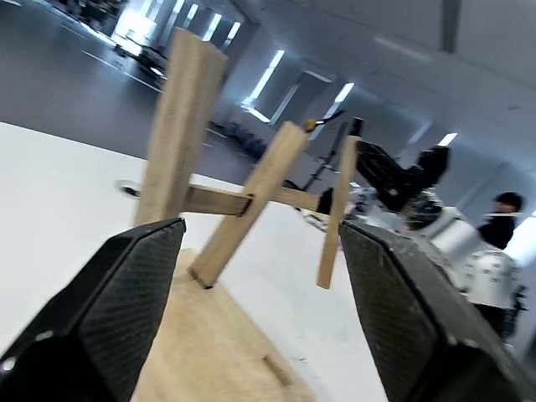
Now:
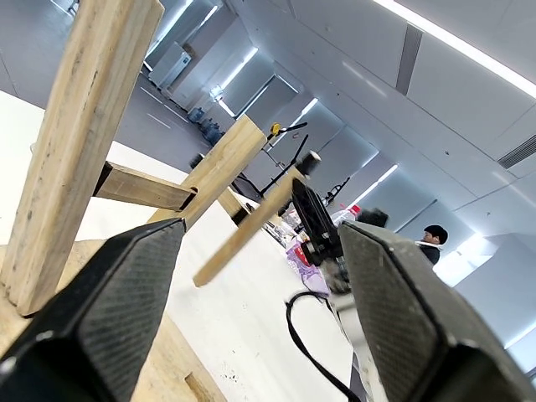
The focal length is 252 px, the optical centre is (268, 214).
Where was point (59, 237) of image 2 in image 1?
hidden
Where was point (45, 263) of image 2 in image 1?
hidden
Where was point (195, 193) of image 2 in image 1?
[252, 198]
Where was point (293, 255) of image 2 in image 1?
hidden
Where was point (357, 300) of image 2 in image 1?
on the gripper
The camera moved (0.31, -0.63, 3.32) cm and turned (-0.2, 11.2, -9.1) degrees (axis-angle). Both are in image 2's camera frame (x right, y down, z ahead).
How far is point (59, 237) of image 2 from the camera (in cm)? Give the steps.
Same point in image 1: hidden, so can't triangulate
Depth ≈ 16.4 cm
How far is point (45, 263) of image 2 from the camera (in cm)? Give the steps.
Same point in image 1: hidden, so can't triangulate
Depth ≈ 16.5 cm
